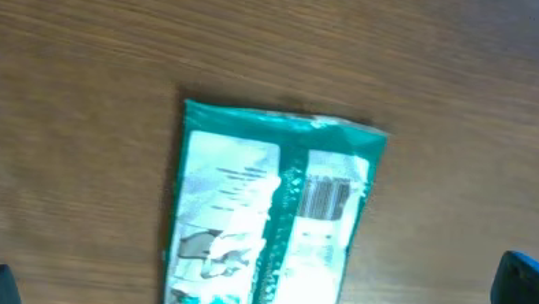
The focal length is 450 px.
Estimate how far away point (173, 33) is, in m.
0.29
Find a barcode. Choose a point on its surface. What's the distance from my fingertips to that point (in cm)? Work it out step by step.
Where the fingertips would meet: at (242, 289), depth ≈ 9.5 cm
Barcode: at (329, 191), depth ≈ 30.7 cm
Ahead = object depth - fingertip depth = 30.7 - 9.5 = 21.2 cm
Right of the fingertips ≈ 5.7 cm
Down from the fingertips ≈ 0.7 cm
Straight-line distance = √(ahead² + right² + down²) = √(21.2² + 5.7² + 0.7²) = 22.0 cm
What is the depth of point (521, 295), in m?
0.08
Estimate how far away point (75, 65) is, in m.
0.28
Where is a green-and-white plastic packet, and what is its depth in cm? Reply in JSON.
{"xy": [277, 170], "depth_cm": 29.6}
